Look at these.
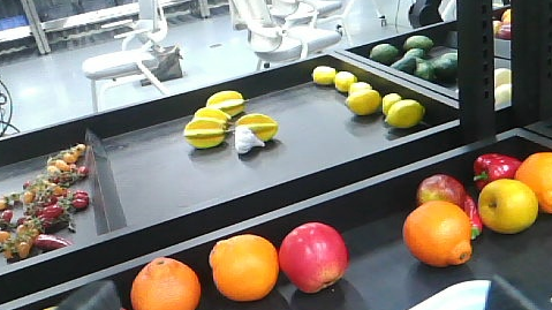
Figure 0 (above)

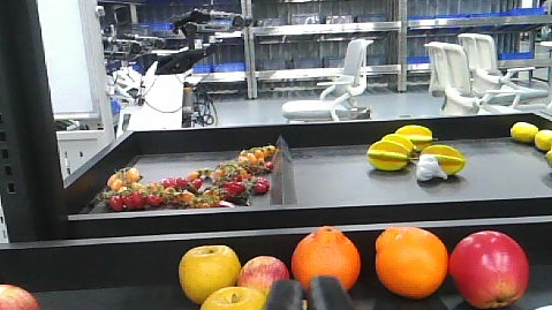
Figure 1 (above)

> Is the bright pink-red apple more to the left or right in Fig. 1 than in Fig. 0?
right
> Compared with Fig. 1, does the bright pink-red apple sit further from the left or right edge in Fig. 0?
right
